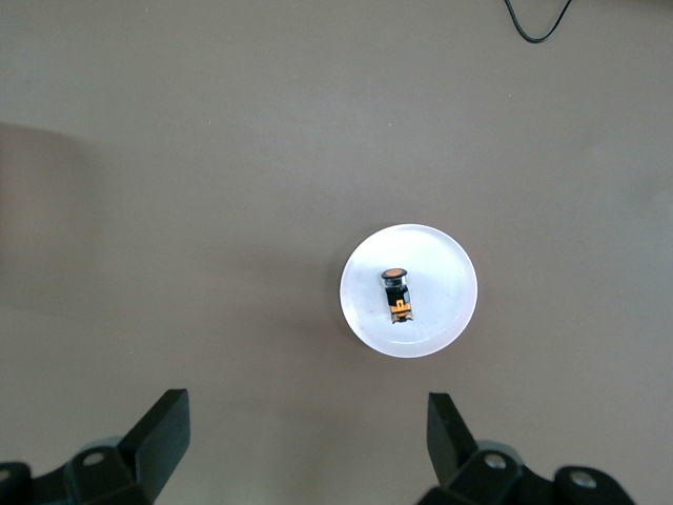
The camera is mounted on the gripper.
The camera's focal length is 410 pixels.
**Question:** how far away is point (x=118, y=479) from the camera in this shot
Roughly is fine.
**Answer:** Roughly 0.10 m

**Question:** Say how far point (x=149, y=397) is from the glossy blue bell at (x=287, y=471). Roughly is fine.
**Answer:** I'd need a view that shows the glossy blue bell, and this one doesn't.

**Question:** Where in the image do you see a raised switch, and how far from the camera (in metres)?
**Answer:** This image doesn't seem to have a raised switch in it.

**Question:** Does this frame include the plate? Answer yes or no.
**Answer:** Yes

